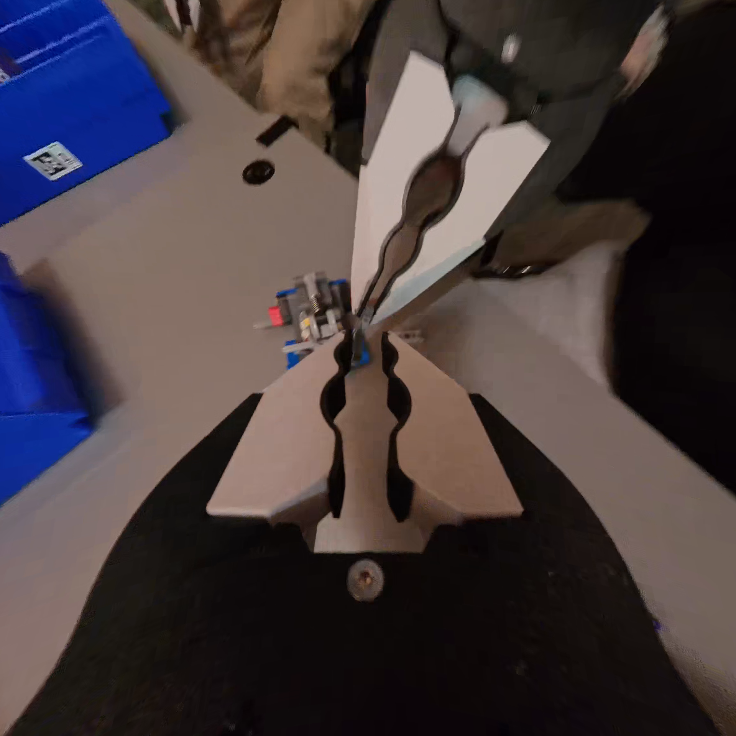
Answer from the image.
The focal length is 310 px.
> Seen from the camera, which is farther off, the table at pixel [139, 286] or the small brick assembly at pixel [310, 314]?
the table
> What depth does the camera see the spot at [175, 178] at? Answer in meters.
0.331 meters
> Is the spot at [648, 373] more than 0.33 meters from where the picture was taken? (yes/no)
no
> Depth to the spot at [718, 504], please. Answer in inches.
7.1 inches
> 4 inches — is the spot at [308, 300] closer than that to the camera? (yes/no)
no
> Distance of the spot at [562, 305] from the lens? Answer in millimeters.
296 millimeters
